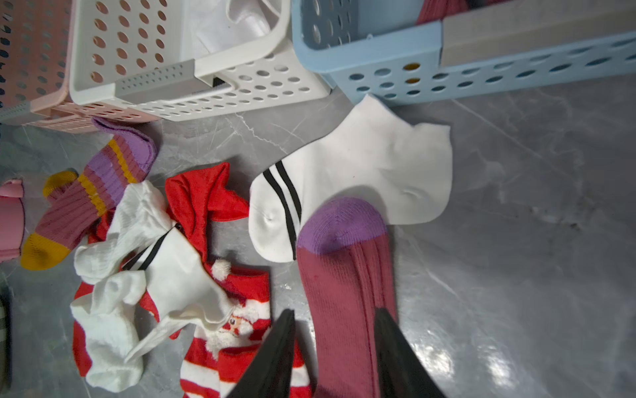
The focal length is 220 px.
Q1. Relative to the hand, does the white sock at 383,161 fall on the left or right?
A1. right

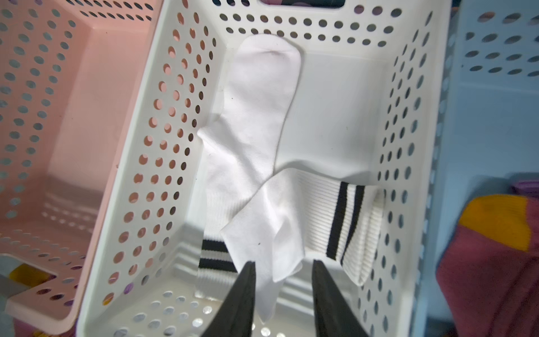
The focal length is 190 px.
Q2. Relative to the hand, does the blue basket at 487,132 fall on the left or right?
A2. right

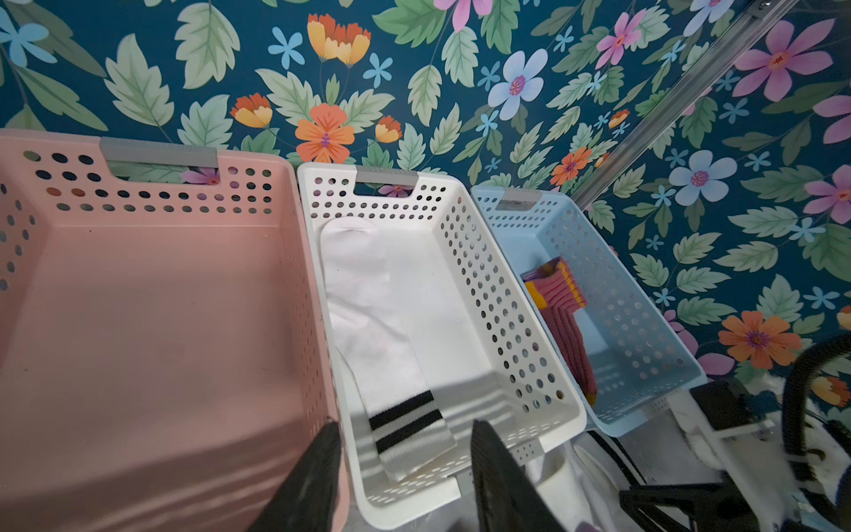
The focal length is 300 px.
Q3. Relative to the hand, does the blue basket at 642,362 fall on the left or right?
A3. right

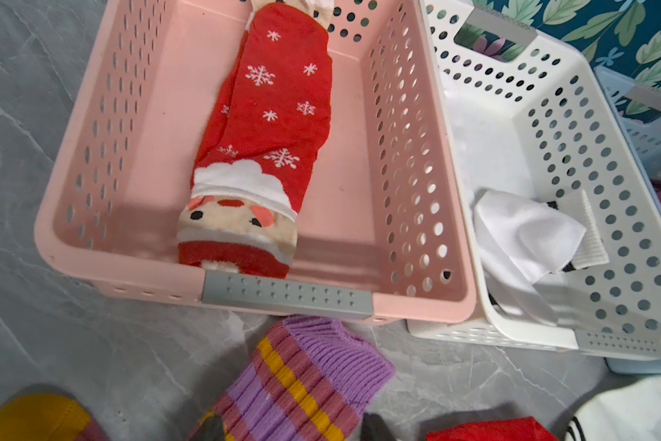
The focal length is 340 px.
Q4. Relative to the hand, does the pink basket at 383,264 fall on the left or right?
A4. right

